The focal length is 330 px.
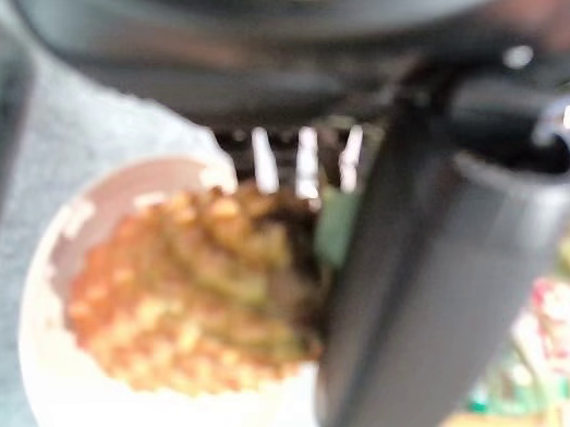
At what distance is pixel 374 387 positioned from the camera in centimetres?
6.6

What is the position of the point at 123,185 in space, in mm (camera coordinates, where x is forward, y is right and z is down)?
(180, -84, -14)

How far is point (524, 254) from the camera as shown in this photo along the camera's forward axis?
4.7 centimetres

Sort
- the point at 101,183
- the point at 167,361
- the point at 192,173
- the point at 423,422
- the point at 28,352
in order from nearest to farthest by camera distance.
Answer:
the point at 423,422 → the point at 167,361 → the point at 28,352 → the point at 101,183 → the point at 192,173

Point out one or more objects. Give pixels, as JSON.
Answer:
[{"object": "fruit", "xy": [196, 295]}]

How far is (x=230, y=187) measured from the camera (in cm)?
10.8

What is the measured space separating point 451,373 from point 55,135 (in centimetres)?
20.4

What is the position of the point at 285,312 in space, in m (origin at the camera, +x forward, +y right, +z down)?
(0.092, 0.000, 0.028)

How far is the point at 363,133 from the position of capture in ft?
0.275

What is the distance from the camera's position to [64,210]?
17.3 cm

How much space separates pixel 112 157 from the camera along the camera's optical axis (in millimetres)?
202

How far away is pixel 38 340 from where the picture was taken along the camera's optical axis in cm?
13.4

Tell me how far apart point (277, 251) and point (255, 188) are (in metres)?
0.025

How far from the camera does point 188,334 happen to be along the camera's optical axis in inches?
3.65

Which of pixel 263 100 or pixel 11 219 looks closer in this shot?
pixel 263 100

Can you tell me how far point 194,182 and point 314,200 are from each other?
0.125 meters

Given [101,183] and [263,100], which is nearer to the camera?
[263,100]

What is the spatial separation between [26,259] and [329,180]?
0.464ft
